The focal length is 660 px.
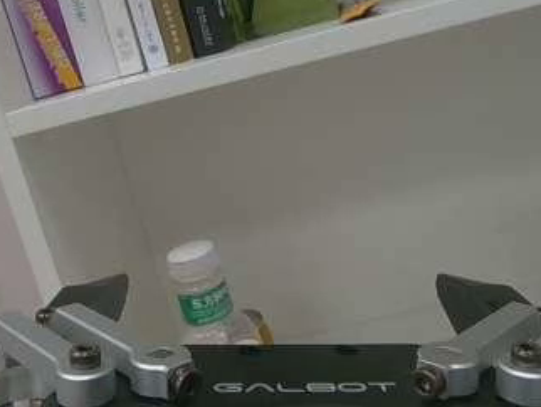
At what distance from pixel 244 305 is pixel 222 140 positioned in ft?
0.63

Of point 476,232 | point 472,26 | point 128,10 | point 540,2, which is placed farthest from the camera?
point 476,232

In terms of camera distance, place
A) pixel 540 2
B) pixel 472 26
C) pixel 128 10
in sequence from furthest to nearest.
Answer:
pixel 472 26, pixel 128 10, pixel 540 2

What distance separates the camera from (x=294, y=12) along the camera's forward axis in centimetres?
54.6

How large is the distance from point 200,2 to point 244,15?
2.99 inches

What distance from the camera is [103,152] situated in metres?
0.65

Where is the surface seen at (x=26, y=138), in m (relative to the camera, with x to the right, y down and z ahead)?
(-0.183, -0.048, 0.487)

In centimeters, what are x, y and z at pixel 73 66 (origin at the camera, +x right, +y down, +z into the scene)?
(-15.6, -10.8, 50.8)

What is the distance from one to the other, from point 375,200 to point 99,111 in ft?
1.17

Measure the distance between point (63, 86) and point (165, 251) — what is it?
0.907 ft

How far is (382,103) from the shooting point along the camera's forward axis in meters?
0.69

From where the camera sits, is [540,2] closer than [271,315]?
Yes

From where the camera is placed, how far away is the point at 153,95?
0.46 m

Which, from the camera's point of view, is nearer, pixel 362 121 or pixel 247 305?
pixel 362 121

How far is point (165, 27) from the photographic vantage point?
49.0 centimetres

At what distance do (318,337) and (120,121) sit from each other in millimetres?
324

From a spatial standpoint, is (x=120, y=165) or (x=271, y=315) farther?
(x=271, y=315)

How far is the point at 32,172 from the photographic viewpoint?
0.49 metres

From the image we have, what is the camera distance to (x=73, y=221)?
0.55 m

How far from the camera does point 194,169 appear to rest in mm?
715

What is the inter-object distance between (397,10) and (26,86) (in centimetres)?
28.8

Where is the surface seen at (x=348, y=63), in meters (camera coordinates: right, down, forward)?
(0.080, -0.145, 0.675)

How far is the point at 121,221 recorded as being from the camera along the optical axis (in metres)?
0.67
